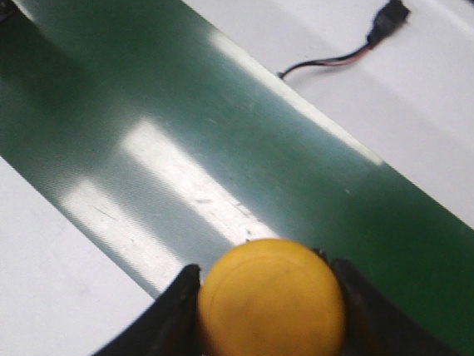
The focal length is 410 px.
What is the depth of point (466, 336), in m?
0.222
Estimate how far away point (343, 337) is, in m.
0.094
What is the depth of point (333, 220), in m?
0.236
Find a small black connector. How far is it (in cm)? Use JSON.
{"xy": [394, 12], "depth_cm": 32.5}
